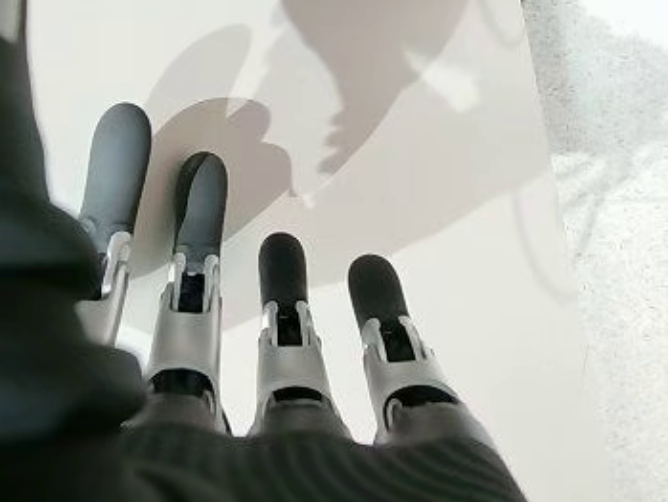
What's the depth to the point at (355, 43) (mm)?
230mm
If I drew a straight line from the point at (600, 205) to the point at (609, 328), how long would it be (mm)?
126mm
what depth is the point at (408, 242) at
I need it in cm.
26.0cm
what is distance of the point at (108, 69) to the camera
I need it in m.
0.127m
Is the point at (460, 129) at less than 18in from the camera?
yes
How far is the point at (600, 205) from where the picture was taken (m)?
0.645m
